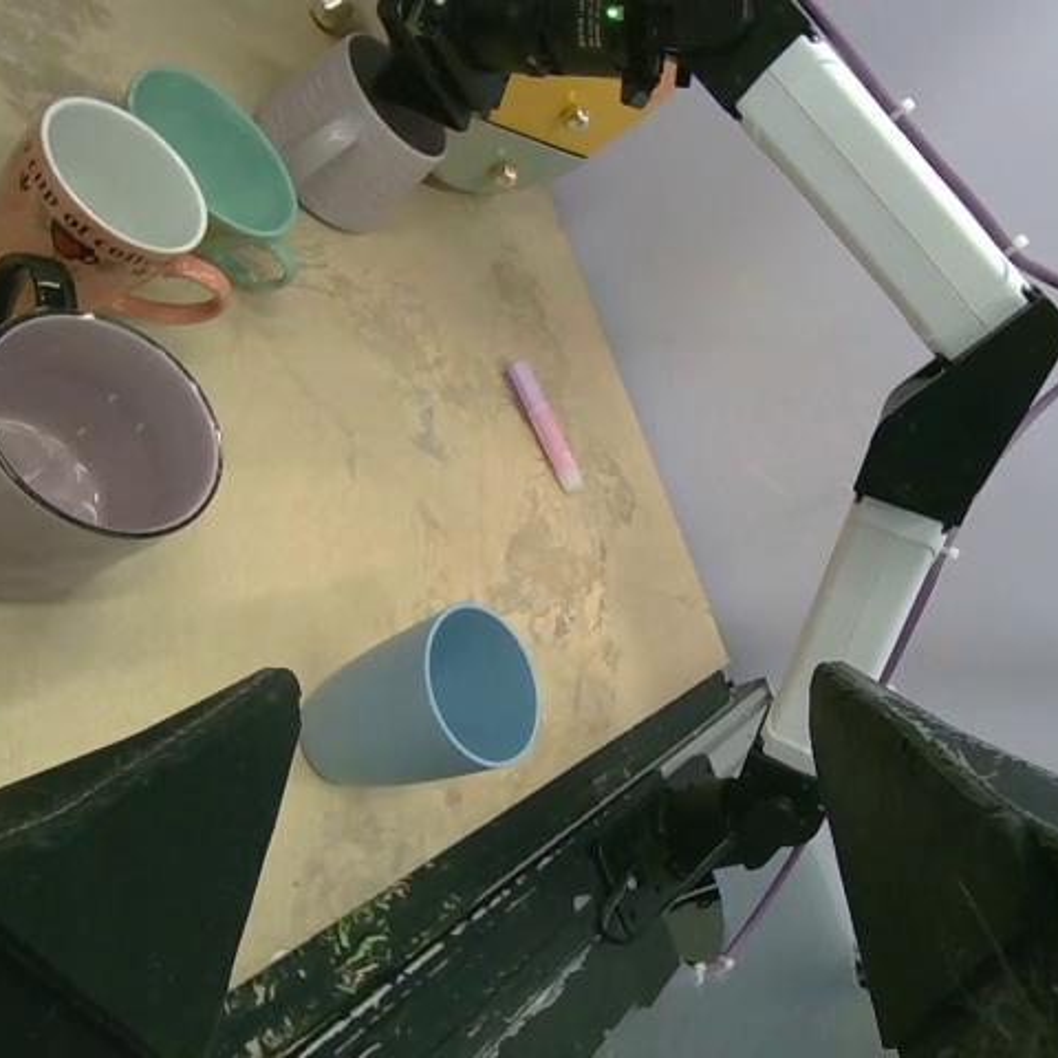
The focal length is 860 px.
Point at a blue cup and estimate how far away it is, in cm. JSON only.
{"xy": [380, 737], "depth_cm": 38.9}
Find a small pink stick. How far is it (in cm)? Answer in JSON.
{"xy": [523, 375], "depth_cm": 71.4}
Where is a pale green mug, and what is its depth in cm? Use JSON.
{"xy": [247, 188], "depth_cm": 48.0}
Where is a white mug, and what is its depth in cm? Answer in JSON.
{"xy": [355, 153], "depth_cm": 54.3}
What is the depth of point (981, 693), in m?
0.817
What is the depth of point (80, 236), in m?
0.335
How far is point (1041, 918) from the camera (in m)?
0.073
